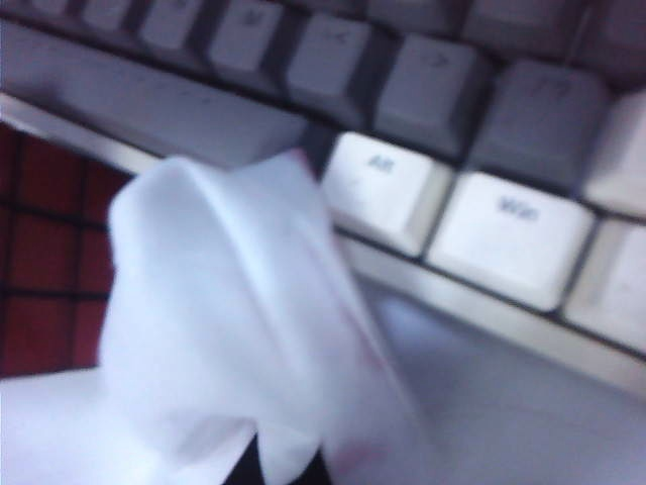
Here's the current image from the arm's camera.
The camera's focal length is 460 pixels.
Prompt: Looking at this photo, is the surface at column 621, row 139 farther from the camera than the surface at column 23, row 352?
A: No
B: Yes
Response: A

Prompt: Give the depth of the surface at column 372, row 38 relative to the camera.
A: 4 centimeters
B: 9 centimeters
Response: B

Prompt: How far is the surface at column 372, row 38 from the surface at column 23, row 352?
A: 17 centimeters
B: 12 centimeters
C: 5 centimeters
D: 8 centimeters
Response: B

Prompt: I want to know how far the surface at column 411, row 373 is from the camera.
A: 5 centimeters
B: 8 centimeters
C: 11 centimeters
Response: C

